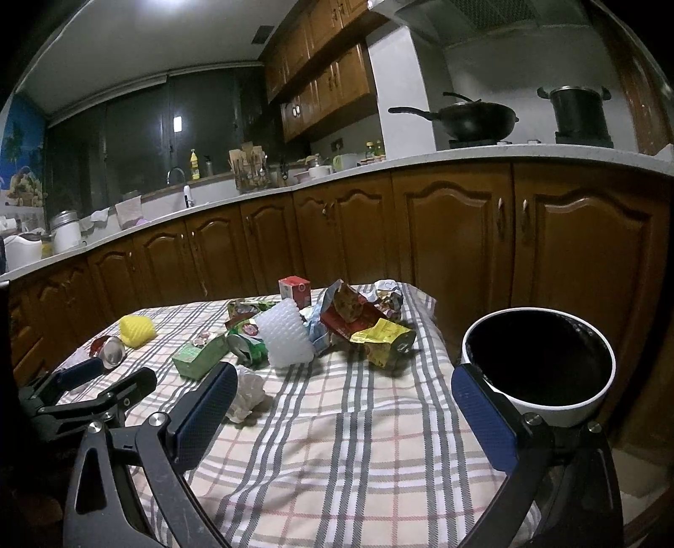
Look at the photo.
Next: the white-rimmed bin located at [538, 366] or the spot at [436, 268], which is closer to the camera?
white-rimmed bin located at [538, 366]
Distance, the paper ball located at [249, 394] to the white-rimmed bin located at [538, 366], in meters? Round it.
0.40
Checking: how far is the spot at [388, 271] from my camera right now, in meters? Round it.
1.06
